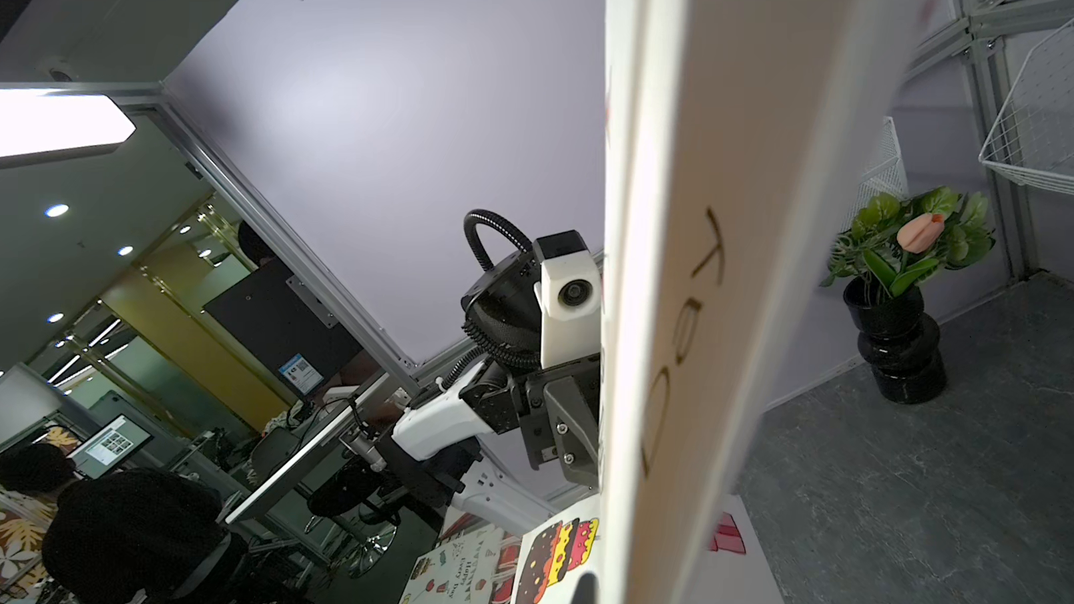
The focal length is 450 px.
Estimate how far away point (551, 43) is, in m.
0.622
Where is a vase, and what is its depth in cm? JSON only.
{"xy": [899, 335], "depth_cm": 62.3}
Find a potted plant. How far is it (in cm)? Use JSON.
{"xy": [922, 235], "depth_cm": 49.5}
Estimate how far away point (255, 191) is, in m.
0.714
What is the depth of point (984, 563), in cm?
48.6
